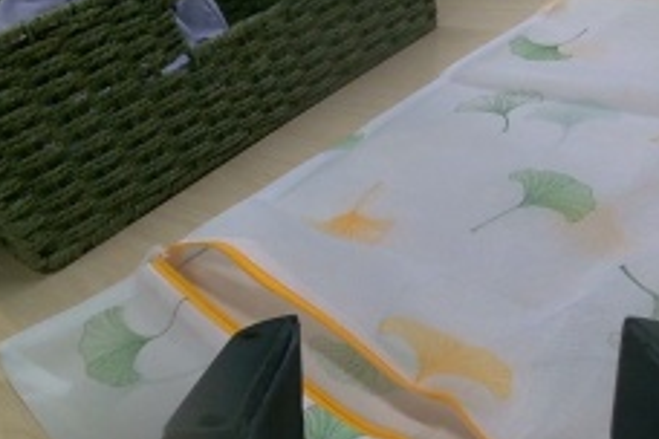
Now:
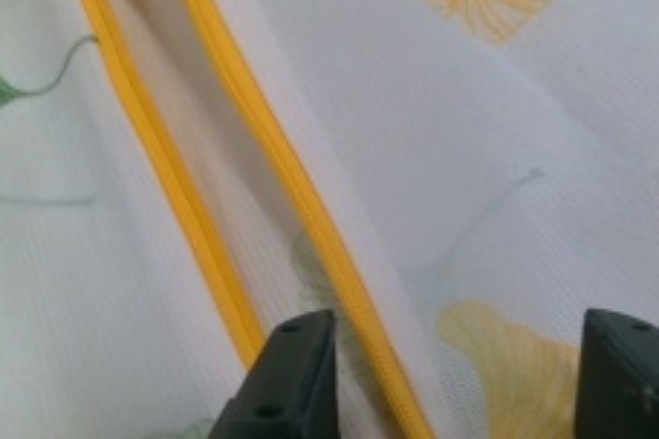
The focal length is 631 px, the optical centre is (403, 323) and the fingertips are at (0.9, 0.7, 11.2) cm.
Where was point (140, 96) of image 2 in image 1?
[215, 317]
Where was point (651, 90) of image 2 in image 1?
[446, 242]
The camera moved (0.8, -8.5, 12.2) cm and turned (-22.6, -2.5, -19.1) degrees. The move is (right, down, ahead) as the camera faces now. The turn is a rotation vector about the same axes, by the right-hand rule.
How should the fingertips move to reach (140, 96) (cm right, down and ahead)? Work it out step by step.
Match in image 1: (215, 317)
Lens distortion: small
With the camera's turn undone = (215, 317) rotated by (22.6, 2.5, 19.1) degrees = (284, -6)
Shift in x = 284 - 140 = 144 px
Pixels from centre = 284 - 403 = -119 px
Depth = (focal length * move right - pixels from centre * move ahead) / shift = (631 * 0.8 - (-119) * 12.2) / 144 = (504.8 - (-1451.8)) / 144 = 1956.6 / 144 = 13.6 cm
Right of the camera = (x - centre x) * depth / focal length = (140 - 403) * 13.6 / 631 = -5.7 cm
Down from the camera = (y - centre y) * depth / focal length = (96 - 323) * 13.6 / 631 = -4.9 cm
From the fingertips = (right, down, depth) - fingertips = (-5.7, -4.9, 13.6) - (0.9, 0.7, 11.2) = (-6.6, -5.6, 2.4) cm
If I closed now, would that point be between the fingertips? no
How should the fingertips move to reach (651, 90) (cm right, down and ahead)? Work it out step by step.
Match in image 1: (446, 242)
Lens distortion: small
With the camera's turn undone = (446, 242) rotated by (22.6, 2.5, 19.1) degrees = (555, -8)
Shift in y = -8 - 90 = -98 px
Pixels from centre = -8 - 323 = -331 px
Depth = (focal length * move down - pixels from centre * move ahead) / shift = (631 * (-8.5) - (-331) * 12.2) / (-98) = (-5363.5 - (-4038.2)) / (-98) = -1325.3 / (-98) = 13.5 cm
Right of the camera = (x - centre x) * depth / focal length = (651 - 403) * 13.5 / 631 = 5.3 cm
Down from the camera = (y - centre y) * depth / focal length = (90 - 323) * 13.5 / 631 = -5.0 cm
From the fingertips = (right, down, depth) - fingertips = (5.3, -5.0, 13.5) - (0.9, 0.7, 11.2) = (4.4, -5.7, 2.3) cm
If I closed now, would that point be between the fingertips? no
